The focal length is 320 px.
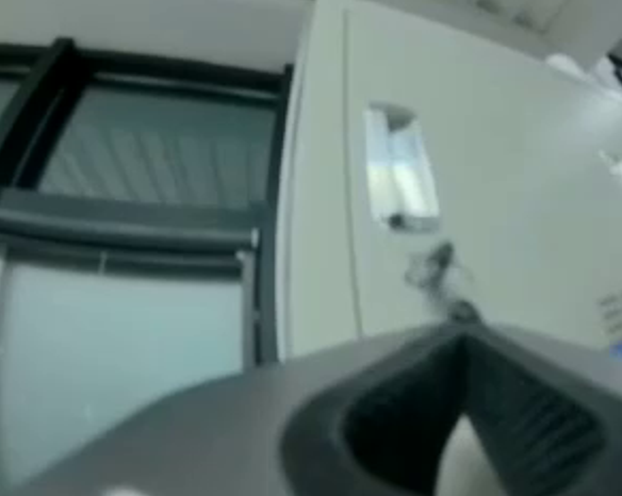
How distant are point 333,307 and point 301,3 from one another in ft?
3.934

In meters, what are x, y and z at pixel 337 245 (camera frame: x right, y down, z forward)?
(0.014, -0.001, 0.182)

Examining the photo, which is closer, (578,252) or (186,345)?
(578,252)

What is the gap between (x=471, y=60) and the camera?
277 mm

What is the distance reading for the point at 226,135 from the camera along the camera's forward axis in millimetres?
1262

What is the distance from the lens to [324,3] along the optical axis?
0.279 metres

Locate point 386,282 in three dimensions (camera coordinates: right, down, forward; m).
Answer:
(0.039, 0.019, 0.176)

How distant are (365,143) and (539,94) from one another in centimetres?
25.3

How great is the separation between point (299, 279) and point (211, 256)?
814mm

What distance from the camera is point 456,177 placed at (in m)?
0.208

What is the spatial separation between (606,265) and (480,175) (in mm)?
137

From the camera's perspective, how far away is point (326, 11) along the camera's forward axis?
27.3 centimetres

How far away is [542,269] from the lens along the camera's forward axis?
185mm

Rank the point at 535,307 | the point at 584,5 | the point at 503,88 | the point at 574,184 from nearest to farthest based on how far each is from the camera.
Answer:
the point at 535,307, the point at 574,184, the point at 503,88, the point at 584,5

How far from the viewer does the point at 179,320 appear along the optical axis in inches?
36.63

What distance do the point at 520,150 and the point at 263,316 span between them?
0.745m

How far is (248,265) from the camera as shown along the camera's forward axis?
949mm

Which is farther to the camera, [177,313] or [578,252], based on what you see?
[177,313]

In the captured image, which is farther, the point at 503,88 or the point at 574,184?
the point at 503,88

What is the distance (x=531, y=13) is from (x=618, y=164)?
146.2 centimetres

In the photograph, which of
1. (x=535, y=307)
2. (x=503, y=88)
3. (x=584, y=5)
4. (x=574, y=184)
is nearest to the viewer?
(x=535, y=307)

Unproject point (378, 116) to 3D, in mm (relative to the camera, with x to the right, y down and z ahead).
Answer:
(44, -95, 219)

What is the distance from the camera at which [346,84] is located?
0.760ft
